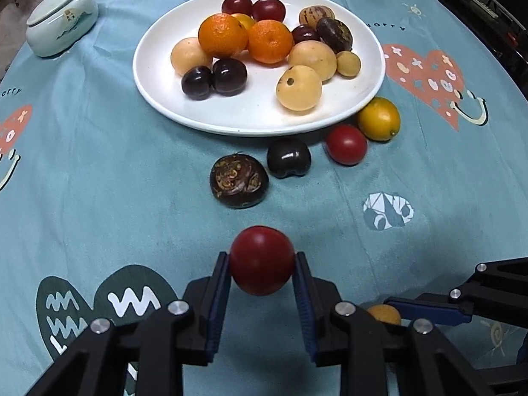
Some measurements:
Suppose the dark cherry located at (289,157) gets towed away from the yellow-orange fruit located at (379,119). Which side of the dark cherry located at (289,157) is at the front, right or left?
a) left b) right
a
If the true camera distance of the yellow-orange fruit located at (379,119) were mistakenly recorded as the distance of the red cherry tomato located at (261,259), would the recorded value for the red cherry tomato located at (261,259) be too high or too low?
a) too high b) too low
a
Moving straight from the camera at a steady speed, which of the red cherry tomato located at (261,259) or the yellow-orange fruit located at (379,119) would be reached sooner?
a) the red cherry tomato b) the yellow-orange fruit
a
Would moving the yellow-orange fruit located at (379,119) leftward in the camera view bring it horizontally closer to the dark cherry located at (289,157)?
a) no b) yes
b
